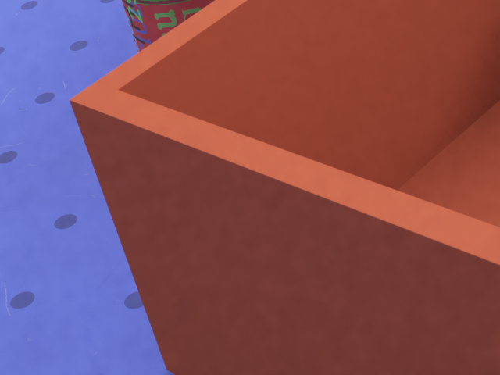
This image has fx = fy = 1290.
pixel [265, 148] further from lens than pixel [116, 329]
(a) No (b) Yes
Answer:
a
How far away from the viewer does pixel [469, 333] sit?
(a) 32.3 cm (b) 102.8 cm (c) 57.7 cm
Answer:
a
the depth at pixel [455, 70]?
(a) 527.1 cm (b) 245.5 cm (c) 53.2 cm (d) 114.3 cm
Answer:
c
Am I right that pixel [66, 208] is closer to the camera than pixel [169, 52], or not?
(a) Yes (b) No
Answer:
b
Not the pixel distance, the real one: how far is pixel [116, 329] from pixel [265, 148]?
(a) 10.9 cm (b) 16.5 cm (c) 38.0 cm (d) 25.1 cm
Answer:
b
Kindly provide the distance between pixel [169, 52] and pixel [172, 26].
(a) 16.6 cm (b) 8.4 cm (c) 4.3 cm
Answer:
a
